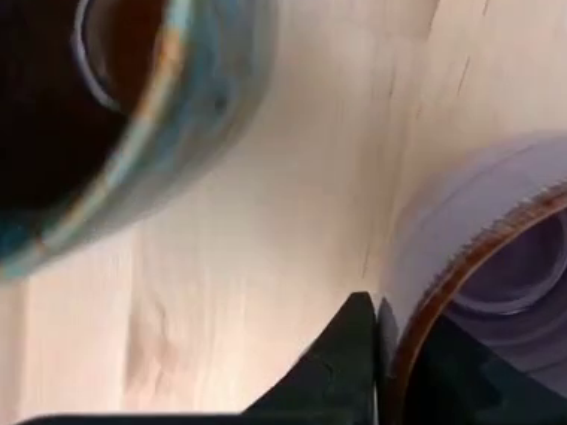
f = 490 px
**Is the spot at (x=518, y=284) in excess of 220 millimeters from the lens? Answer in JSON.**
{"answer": false}

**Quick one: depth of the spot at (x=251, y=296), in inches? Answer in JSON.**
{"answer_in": 7.4}

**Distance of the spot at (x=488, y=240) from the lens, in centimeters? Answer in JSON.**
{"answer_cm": 6.6}

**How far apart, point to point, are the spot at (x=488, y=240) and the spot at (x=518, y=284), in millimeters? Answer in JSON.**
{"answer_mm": 94}

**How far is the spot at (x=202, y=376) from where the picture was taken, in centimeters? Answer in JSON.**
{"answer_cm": 19.7}

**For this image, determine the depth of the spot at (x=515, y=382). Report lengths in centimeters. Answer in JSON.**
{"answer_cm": 6.2}

